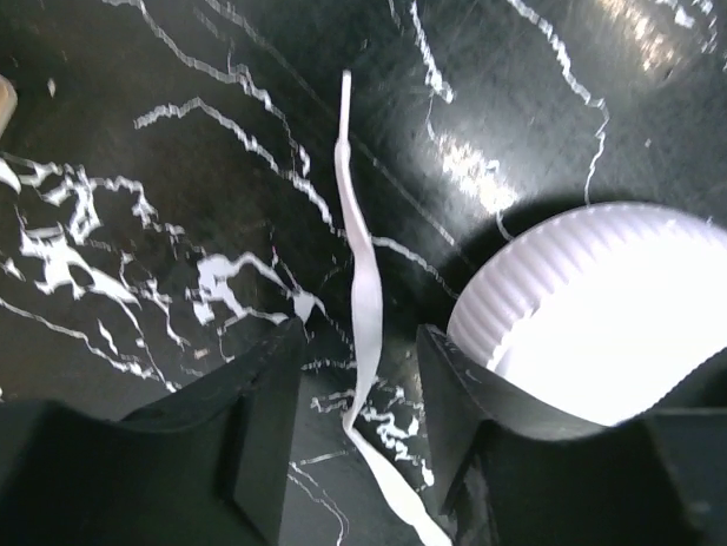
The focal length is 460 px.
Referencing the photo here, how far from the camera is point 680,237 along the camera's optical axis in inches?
4.41

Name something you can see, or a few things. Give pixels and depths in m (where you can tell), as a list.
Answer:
- toe cap (602, 306): 0.110 m
- white lace (364, 282)

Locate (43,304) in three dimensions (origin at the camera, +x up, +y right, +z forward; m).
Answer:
(-0.011, -0.108, 0.155)

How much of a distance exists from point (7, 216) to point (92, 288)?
34 mm

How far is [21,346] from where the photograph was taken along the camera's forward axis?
16.0 cm

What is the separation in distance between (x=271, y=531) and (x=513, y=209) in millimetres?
109

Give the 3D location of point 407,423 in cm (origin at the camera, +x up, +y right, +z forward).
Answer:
(-5.4, 1.6, 16.4)

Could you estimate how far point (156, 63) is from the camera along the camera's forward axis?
0.431ft

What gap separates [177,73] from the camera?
0.433 feet

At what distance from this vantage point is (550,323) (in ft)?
0.364

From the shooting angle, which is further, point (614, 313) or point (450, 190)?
point (450, 190)

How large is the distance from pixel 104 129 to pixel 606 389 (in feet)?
0.521

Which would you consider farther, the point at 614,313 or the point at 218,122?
the point at 218,122

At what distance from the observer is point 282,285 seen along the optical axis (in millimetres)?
150

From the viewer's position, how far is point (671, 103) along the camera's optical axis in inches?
5.12

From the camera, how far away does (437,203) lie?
14.1 cm
